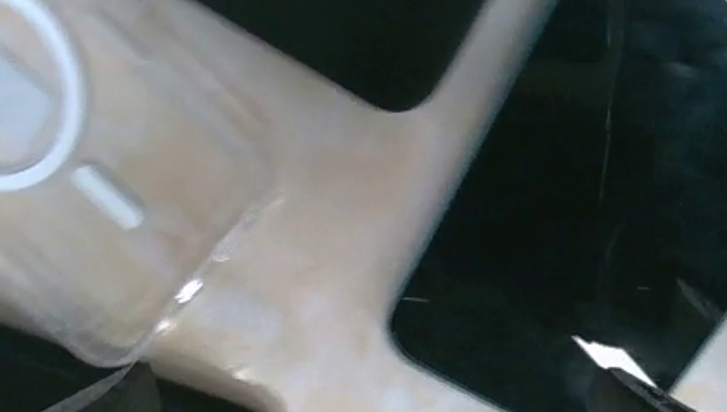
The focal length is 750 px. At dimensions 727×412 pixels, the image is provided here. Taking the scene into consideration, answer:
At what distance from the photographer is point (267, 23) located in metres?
0.171

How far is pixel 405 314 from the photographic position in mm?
185

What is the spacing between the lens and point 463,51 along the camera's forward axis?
17.5cm

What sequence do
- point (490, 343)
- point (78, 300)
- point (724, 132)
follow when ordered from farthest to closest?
point (78, 300) > point (490, 343) > point (724, 132)

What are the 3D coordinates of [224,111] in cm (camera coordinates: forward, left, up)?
(18.9, 3.4, 2.3)

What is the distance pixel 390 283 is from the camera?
0.627ft

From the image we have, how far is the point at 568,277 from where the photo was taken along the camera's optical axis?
6.92 inches

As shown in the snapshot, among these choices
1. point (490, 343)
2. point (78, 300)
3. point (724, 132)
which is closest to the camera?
point (724, 132)

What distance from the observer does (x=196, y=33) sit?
18.6cm

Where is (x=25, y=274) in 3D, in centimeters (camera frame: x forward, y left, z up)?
(21.1, 9.4, -1.9)

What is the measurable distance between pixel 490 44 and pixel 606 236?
0.051 meters

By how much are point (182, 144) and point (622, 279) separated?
0.113 meters

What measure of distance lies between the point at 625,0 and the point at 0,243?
0.172 m

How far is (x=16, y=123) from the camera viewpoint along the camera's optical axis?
0.655 ft

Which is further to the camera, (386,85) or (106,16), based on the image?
(106,16)

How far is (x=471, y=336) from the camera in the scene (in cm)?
18.3

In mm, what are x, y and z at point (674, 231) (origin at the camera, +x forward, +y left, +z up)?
(169, -71, -6)

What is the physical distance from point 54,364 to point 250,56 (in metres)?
0.104

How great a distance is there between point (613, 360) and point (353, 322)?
6.6cm

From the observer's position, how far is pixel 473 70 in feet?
0.575

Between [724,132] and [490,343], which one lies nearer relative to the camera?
[724,132]

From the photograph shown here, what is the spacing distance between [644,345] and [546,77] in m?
0.068
